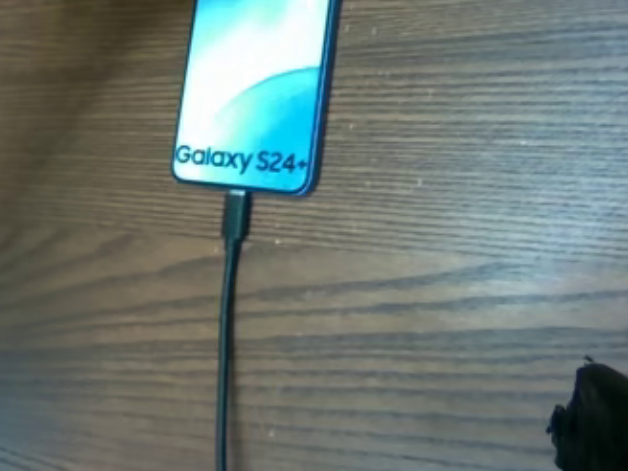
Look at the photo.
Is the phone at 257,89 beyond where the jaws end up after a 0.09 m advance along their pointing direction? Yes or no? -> yes
